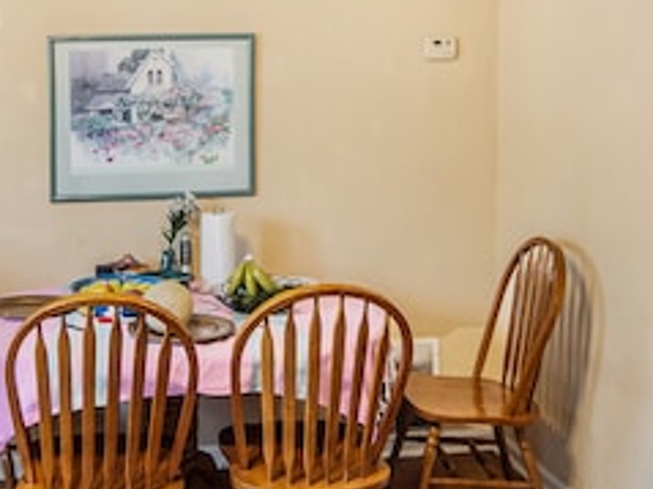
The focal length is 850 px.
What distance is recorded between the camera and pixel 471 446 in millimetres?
3194

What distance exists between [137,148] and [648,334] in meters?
1.75

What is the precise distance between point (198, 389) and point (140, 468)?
24cm

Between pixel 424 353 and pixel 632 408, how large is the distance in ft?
2.66

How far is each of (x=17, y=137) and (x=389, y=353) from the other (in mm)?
1567

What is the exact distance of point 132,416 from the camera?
6.74 feet

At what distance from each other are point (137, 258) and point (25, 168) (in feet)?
1.76

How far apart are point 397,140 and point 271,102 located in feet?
1.70

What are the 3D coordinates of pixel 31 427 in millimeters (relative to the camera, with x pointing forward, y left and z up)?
(2194, 768, -472)

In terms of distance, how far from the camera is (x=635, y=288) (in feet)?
9.12

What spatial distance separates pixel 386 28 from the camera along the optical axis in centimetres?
329

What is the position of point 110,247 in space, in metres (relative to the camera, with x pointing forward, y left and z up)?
(3.13, 0.81, -0.01)

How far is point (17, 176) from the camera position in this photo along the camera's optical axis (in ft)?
9.80

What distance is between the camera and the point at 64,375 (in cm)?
198

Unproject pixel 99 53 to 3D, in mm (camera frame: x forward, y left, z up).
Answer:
(2974, 832, 697)

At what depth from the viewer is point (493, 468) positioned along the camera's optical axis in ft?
11.4

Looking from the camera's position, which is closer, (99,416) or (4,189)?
(99,416)

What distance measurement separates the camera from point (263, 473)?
2.28 m

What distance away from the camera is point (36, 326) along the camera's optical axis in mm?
1990

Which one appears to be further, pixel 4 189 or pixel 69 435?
pixel 4 189
